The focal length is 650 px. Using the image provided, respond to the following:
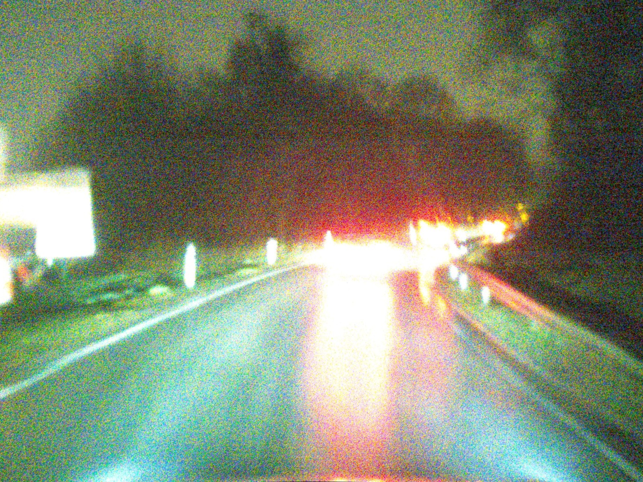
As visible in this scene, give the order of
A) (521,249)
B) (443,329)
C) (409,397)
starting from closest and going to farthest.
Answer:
(409,397), (443,329), (521,249)

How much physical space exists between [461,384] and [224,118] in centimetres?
3544

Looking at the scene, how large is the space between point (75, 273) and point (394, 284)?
18.7 meters

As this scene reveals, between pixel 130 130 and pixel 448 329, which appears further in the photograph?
pixel 130 130

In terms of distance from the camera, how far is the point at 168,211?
1353 inches

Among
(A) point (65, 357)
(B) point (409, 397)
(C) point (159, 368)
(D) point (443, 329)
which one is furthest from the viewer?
(D) point (443, 329)

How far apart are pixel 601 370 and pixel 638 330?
5.27 m

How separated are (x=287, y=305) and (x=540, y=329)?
18.2 feet

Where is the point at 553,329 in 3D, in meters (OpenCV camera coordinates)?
(3.41, 1.24, 9.62)

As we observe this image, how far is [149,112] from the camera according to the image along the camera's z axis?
40830 mm

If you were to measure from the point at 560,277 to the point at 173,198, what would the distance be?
2472cm

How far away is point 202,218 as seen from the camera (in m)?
32.1

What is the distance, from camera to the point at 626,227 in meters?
14.6

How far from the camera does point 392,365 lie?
7932 millimetres

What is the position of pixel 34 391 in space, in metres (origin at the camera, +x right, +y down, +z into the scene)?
(-2.86, 1.42, 6.41)

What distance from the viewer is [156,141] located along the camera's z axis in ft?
135

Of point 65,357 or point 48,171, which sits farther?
point 48,171

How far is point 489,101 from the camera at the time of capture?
117 ft

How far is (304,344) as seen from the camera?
908 cm

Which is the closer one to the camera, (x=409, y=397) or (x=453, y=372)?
(x=409, y=397)

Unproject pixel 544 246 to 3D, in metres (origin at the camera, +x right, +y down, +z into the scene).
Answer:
(8.34, 0.19, 24.41)

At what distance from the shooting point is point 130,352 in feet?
27.3

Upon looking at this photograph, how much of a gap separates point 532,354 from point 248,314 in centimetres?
530
